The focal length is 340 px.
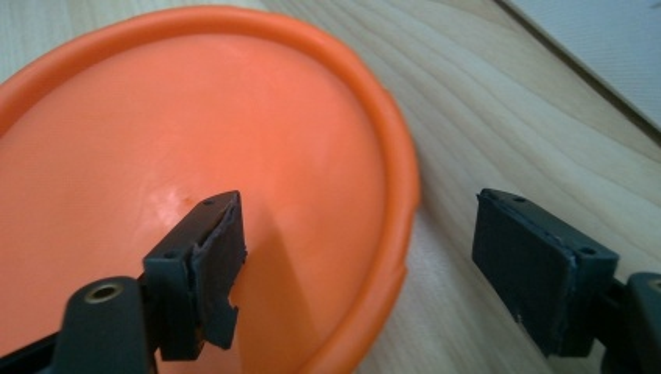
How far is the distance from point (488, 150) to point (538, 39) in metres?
0.060

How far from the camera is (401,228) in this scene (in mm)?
85

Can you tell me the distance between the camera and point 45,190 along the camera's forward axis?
0.363ft

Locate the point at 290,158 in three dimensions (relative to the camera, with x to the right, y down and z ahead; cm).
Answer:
(-1.2, -0.9, 10.7)

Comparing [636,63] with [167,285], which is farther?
[636,63]

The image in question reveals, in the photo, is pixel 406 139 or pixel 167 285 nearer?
pixel 167 285

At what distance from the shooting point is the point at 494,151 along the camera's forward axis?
116 mm

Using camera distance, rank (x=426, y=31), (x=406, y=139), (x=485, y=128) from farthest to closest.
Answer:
(x=426, y=31) > (x=485, y=128) > (x=406, y=139)

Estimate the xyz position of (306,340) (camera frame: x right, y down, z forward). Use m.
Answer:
(-0.006, 0.038, 0.083)

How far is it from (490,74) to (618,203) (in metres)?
0.063

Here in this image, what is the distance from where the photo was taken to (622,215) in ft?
0.337

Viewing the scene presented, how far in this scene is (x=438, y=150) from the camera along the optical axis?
4.67 inches

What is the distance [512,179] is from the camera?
11.1cm

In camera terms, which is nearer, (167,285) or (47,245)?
(167,285)

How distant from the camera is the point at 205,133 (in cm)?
11.8

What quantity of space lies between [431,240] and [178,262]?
2.88 inches

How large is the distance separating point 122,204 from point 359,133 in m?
0.077

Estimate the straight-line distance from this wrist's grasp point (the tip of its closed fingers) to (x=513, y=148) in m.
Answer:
0.059

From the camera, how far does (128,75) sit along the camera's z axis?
139mm

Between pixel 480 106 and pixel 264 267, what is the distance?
3.79 inches

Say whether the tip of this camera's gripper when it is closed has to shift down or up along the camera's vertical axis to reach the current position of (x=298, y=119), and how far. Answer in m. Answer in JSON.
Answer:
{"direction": "up", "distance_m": 0.031}

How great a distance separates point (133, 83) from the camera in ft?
0.446

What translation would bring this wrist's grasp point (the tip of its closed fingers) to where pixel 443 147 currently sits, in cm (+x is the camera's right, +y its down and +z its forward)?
(3.1, -2.3, 0.7)

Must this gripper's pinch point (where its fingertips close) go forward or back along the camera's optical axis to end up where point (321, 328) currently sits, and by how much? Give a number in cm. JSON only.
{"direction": "back", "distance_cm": 2.8}

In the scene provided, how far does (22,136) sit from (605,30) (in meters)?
0.209

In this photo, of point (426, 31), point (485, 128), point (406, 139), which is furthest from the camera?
point (426, 31)

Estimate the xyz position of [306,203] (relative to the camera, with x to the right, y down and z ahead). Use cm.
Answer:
(-0.7, 0.4, 9.9)
